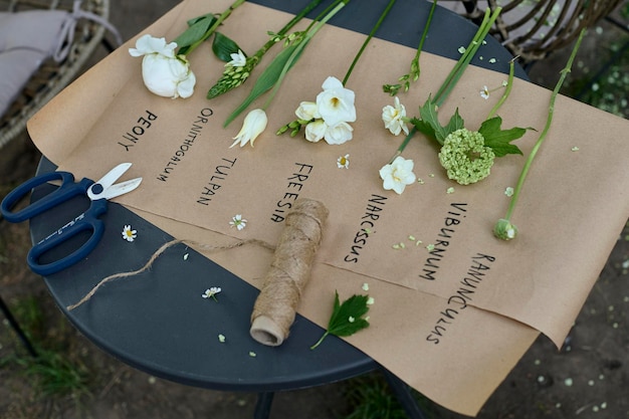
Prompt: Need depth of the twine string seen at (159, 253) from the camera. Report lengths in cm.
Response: 108.7 cm

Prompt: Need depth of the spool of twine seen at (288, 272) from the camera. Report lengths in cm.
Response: 102.0 cm

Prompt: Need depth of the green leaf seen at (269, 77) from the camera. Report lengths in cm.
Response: 120.4 cm

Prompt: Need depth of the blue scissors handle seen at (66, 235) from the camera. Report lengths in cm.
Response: 110.0 cm

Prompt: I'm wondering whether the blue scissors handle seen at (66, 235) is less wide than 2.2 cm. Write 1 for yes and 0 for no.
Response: 0

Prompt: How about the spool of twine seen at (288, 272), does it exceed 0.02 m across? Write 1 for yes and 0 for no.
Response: 1

